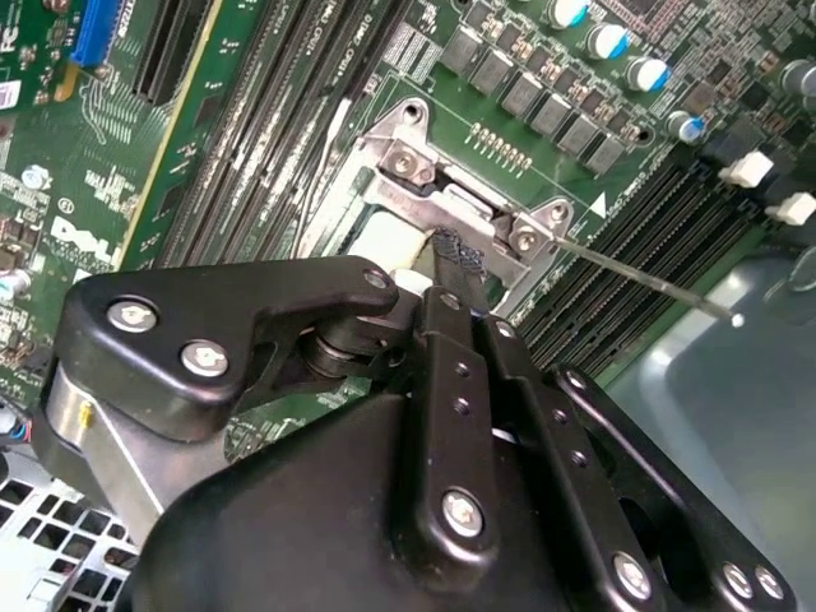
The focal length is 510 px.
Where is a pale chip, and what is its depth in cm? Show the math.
Pixel: (376, 237)
Edge pixels: (362, 230), (414, 260)
Apparent span = √((414 - 362)² + (260 - 230)²) = 60 px
Real span ≈ 1.9 cm
Distance = focal length · real span / apparent span = 510 · 1.9 / 60 = 16.1 cm
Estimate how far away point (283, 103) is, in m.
0.147
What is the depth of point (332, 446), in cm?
7.1
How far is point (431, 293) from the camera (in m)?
0.125
